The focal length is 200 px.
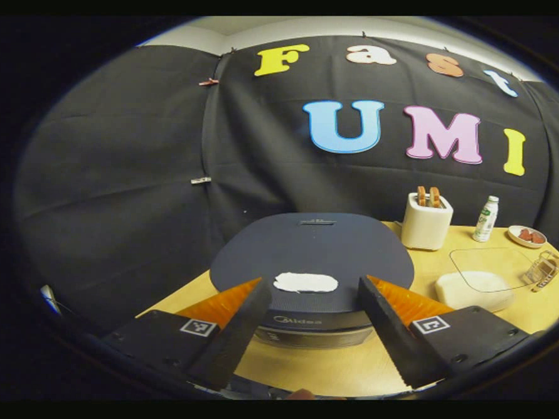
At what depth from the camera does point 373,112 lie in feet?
2.12

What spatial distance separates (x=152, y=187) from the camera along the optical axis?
0.76m

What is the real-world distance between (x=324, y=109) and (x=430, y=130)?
450 mm

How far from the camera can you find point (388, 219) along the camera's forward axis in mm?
751

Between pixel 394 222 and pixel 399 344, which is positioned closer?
pixel 399 344

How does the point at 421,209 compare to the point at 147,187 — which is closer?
the point at 421,209

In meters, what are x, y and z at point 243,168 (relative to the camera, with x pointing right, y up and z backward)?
(-0.182, 0.225, -0.948)

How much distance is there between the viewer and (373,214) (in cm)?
77.4

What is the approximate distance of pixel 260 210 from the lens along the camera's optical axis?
3.272 ft

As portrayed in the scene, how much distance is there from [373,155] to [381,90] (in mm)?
330

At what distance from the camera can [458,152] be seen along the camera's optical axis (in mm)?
534

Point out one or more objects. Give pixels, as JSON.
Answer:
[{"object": "dark rice cooker", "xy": [312, 252]}, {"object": "white button", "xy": [305, 281]}, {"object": "wire chopstick holder", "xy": [540, 269]}]

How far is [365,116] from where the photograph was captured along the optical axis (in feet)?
2.19

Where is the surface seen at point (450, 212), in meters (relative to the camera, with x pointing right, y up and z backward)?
(0.453, -0.008, -0.391)

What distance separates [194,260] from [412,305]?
1081mm

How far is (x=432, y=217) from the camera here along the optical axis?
42.7 cm

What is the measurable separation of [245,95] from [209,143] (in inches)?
13.08

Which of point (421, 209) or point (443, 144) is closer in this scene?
point (421, 209)
